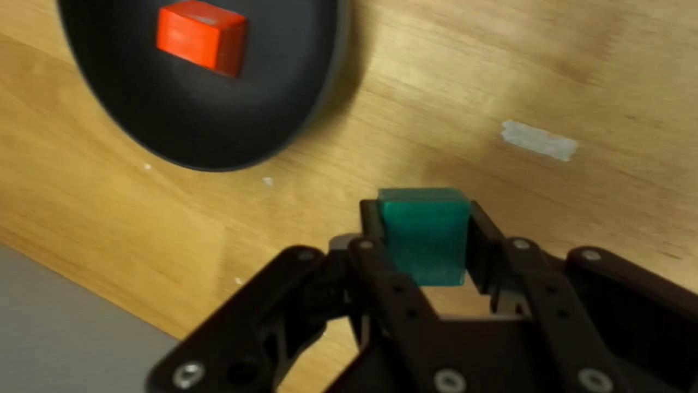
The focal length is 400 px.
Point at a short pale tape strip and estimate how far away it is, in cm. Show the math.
Position in the image: (539, 141)
Opposite edges: (502, 129), (575, 152)
Size in the image = √((575 - 502)² + (152 - 129)²) = 77 px
Actual size ≈ 4.1 cm
Depth = focal length · actual size / size in the image = 400 · 4.1 / 77 = 21.3 cm
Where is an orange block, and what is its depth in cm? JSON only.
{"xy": [191, 35], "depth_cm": 24.1}
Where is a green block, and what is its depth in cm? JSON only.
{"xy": [428, 240], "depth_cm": 15.2}
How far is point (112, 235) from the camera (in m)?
0.369
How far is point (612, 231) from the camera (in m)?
0.230
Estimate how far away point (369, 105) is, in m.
0.254
